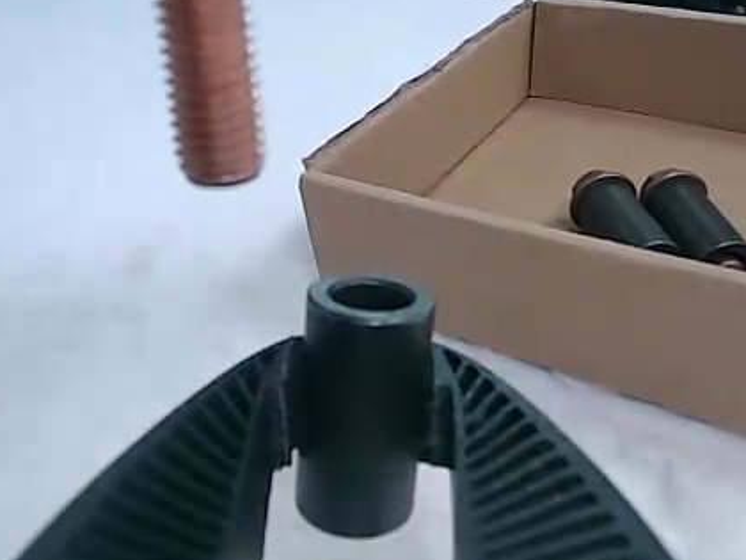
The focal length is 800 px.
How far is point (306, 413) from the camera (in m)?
0.121
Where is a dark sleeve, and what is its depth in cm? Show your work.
Pixel: (365, 395)
Opposite edges: (361, 278), (377, 535)
Size in the image = √((377 − 361)² + (535 − 278)²) = 257 px
Real size ≈ 4.0 cm
Depth = focal length × real size ÷ size in the image = 800 × 4.0 ÷ 257 = 12.5 cm
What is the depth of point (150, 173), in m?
0.309
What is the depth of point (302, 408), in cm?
12.1
